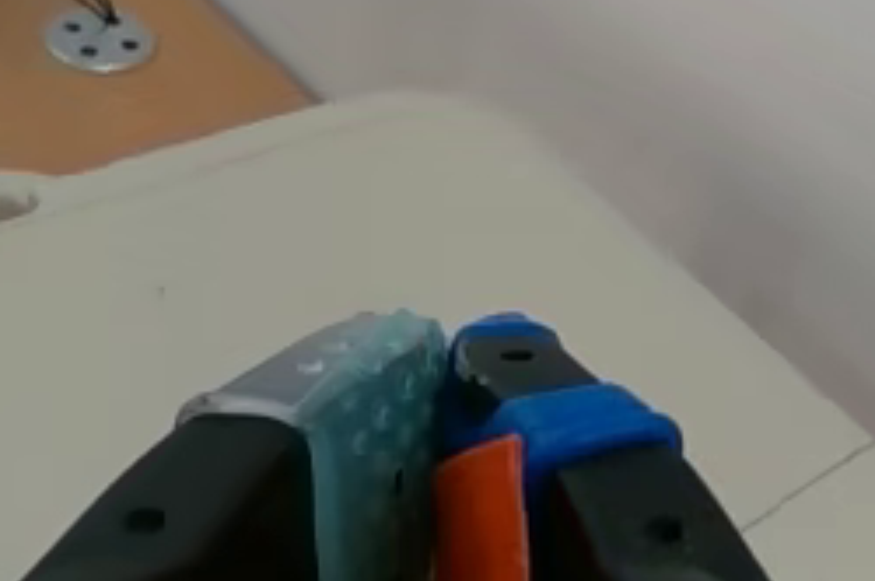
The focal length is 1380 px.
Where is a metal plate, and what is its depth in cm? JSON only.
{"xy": [85, 43], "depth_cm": 94.5}
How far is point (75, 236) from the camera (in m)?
0.512
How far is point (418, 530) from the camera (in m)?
0.123
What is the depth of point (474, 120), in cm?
62.8
